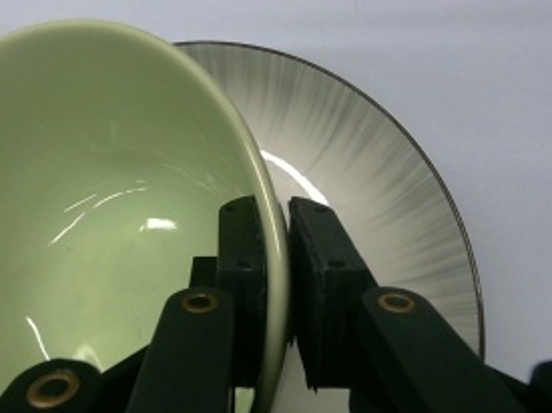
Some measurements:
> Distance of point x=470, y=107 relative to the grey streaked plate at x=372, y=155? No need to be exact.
5 cm
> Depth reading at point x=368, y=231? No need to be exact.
15 cm
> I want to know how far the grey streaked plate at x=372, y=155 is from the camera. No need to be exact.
14 cm
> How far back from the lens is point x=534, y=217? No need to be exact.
15 cm
